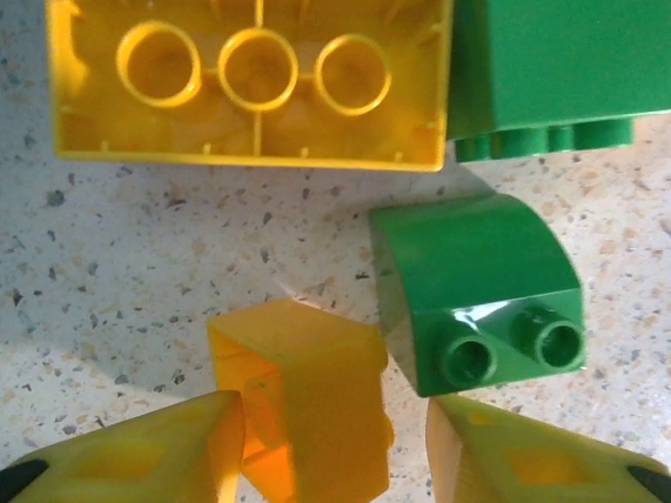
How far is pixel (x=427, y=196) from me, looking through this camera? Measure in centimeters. It's about 10.3 centimeters away.
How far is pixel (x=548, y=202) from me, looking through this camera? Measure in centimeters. It's about 10.8 centimeters away.
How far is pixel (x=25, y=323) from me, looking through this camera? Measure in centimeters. It's about 9.6 centimeters away.
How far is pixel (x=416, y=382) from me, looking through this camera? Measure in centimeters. It's about 7.9 centimeters away.
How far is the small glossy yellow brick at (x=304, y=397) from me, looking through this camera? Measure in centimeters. It's about 7.1 centimeters away.
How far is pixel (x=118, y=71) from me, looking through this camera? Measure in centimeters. It's about 7.3 centimeters away.
